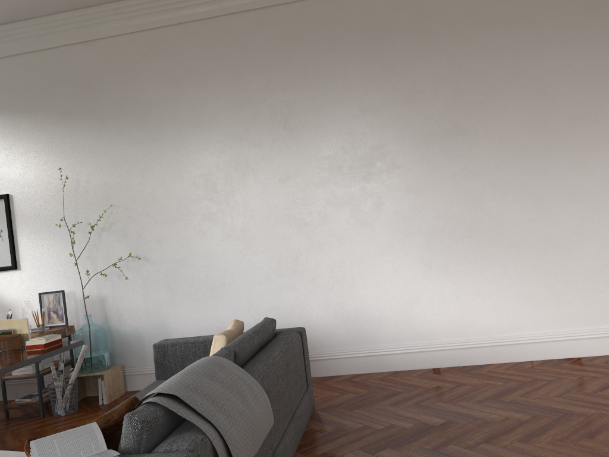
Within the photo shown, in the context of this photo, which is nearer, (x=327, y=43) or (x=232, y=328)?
(x=232, y=328)

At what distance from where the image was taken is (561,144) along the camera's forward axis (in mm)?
4777

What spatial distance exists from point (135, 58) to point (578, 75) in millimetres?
4275

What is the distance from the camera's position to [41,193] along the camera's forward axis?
18.4 ft

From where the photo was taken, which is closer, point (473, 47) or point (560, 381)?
point (560, 381)

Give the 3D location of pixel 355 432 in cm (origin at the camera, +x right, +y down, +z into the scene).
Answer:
(35, 130, 356)

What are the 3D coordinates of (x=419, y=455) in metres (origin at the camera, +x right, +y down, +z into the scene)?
(0.68, 1.26, 3.09)

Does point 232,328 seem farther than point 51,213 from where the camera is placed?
No

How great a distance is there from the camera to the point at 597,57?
472 cm

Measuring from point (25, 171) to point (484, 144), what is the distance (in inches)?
186

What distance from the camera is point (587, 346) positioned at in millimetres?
4756

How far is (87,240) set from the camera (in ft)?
18.1

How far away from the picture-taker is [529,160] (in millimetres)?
4822

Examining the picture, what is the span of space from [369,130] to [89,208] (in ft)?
9.83

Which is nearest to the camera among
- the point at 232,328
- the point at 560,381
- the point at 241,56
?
the point at 232,328

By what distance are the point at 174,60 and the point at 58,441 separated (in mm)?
4330

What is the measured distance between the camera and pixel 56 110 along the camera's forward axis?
556 cm

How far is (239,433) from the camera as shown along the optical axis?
2.21m

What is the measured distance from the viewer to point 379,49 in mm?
5021

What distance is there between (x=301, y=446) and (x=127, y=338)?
275cm

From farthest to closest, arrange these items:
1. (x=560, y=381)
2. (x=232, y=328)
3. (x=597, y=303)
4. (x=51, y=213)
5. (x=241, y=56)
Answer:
(x=51, y=213), (x=241, y=56), (x=597, y=303), (x=560, y=381), (x=232, y=328)

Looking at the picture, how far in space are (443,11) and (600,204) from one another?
2.27m

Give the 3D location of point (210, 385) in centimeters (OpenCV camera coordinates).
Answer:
(-42, 65, 233)
